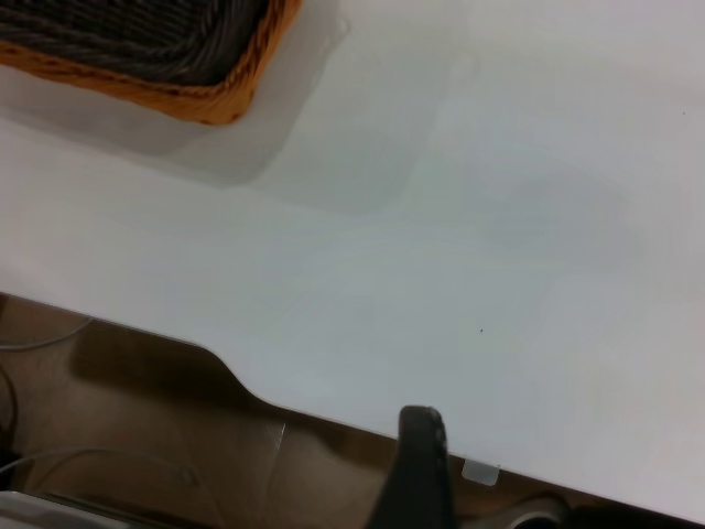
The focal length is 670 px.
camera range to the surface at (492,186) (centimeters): 46.1
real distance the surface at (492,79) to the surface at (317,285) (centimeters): 19.3
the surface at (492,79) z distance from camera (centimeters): 47.8
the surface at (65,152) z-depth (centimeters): 47.2
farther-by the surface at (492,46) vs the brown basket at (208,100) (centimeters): 6.9
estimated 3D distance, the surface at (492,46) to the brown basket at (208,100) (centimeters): 20.9
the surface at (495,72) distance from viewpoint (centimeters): 47.9
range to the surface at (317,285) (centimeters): 45.0
